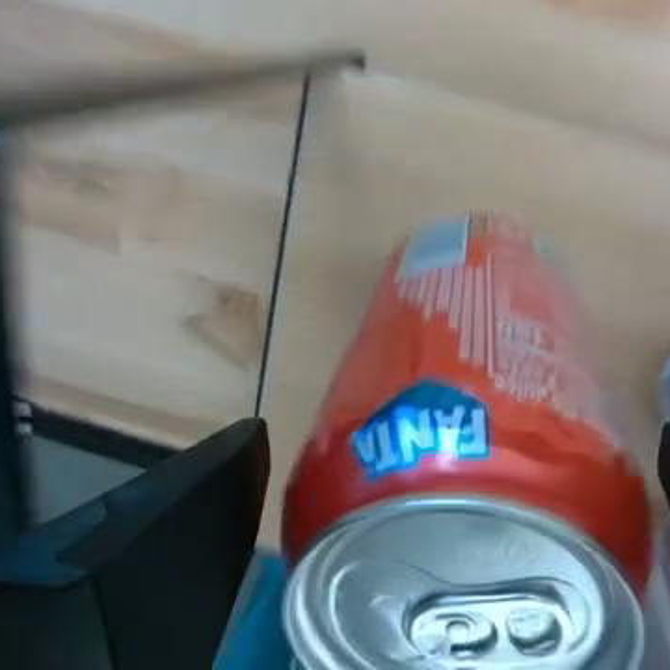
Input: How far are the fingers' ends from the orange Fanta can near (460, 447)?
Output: 1.1 inches
